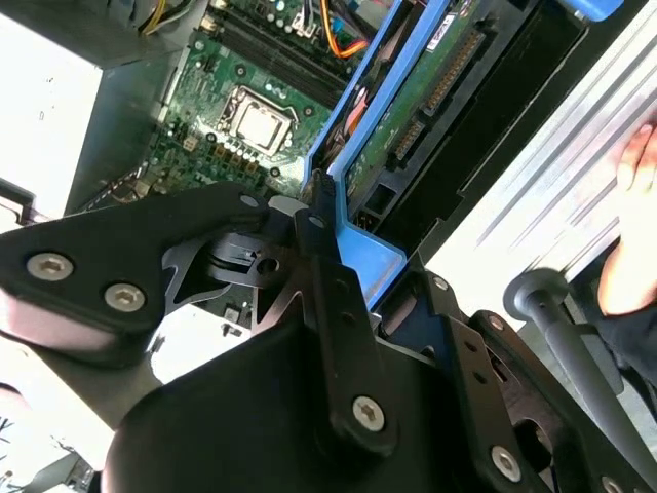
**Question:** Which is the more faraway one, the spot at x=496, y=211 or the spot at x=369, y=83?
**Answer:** spot at x=496, y=211

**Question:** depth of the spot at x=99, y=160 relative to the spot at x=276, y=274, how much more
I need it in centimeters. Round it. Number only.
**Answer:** 22

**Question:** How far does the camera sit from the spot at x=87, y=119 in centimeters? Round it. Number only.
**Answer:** 28

